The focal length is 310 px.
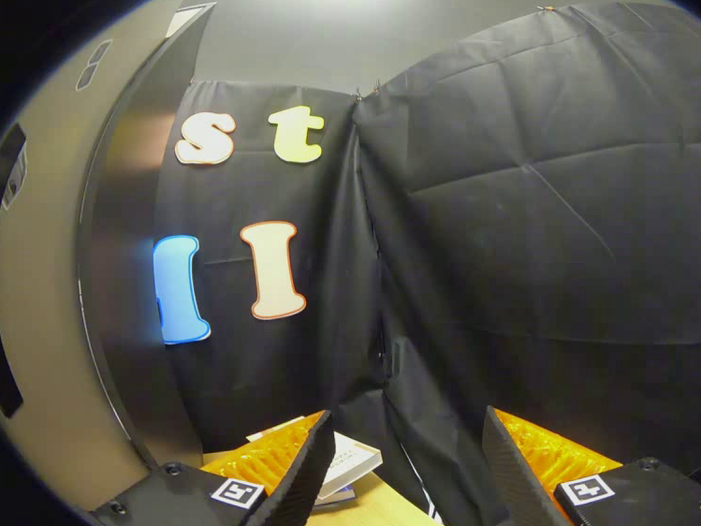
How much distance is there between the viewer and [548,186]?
41.6cm

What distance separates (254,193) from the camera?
793 millimetres

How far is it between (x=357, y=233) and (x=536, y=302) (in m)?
0.578

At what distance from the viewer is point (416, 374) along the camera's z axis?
2.584ft

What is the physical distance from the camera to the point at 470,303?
582mm

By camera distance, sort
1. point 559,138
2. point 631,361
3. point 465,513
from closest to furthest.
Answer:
point 631,361 → point 559,138 → point 465,513

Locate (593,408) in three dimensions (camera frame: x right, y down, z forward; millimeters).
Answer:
(428, 294, 336)

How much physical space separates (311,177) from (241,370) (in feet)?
2.165

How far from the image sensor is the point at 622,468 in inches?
1.55

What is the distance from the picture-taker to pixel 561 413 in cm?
39.4

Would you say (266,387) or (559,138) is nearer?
(559,138)

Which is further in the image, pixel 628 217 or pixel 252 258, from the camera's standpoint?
pixel 252 258

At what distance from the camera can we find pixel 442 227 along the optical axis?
626mm

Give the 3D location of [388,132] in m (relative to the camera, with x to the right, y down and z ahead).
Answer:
(0.094, -0.440, 0.797)

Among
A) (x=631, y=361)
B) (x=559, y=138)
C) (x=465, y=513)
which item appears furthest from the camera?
(x=465, y=513)

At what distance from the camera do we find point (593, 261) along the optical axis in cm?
35.6

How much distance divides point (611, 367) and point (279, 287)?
2.602ft

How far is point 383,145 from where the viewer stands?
2.673ft

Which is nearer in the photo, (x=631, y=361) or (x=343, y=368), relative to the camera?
(x=631, y=361)

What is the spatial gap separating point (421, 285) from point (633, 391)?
1.801ft

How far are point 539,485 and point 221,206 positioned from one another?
0.836 m

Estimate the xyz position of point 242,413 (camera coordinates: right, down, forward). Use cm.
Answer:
(-31.9, 44.8, 68.3)

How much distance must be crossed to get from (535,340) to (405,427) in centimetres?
54.1
